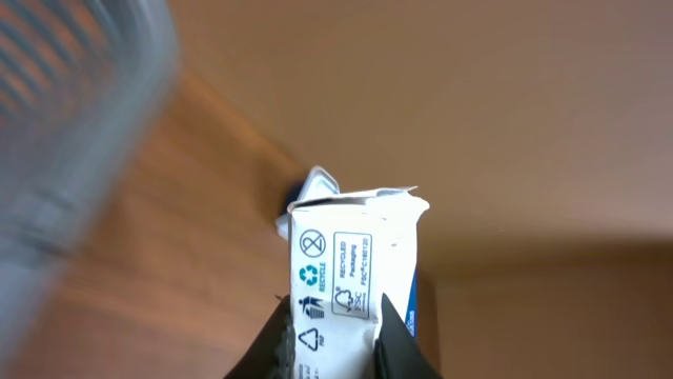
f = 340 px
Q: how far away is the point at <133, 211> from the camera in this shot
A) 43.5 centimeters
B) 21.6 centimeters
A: A)
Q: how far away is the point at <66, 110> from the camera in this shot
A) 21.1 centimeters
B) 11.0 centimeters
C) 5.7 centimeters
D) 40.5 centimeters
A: D)
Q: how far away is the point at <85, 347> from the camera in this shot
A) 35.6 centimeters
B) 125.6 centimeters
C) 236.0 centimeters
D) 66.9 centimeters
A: A)
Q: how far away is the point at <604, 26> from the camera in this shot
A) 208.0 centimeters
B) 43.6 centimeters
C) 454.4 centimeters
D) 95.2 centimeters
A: B)
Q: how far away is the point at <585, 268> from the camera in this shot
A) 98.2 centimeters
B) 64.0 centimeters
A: A)
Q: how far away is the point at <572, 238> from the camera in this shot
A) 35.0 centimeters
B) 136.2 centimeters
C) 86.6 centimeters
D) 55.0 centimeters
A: C)
